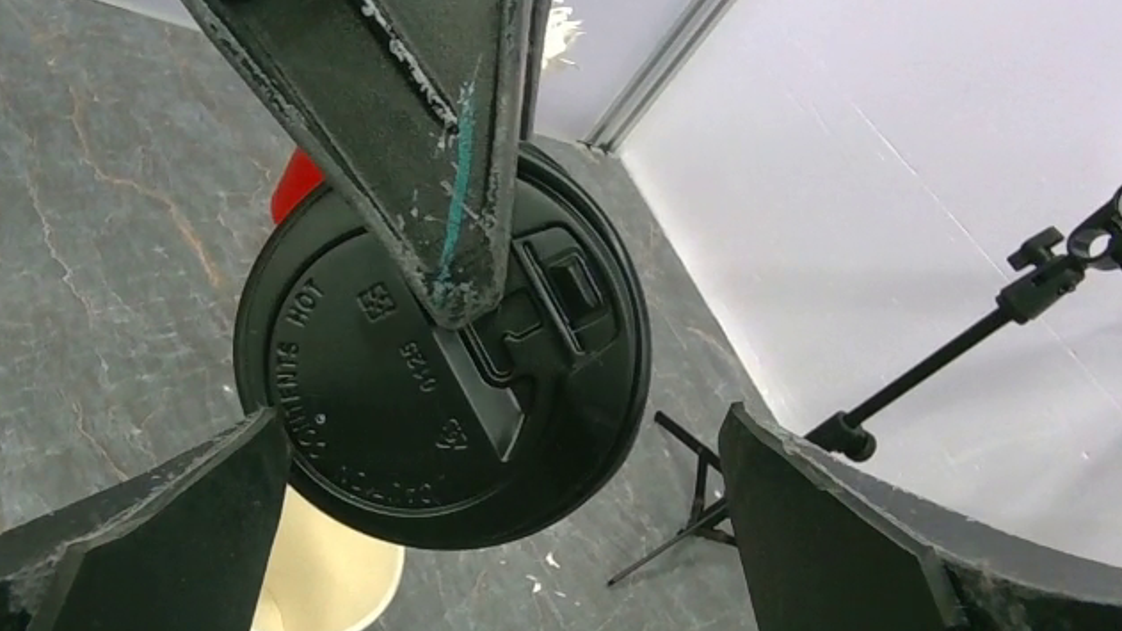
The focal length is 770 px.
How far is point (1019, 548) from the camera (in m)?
0.08
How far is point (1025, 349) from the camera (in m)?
0.63
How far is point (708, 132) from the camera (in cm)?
90.1
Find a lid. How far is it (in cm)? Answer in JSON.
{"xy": [464, 427], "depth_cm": 15.0}
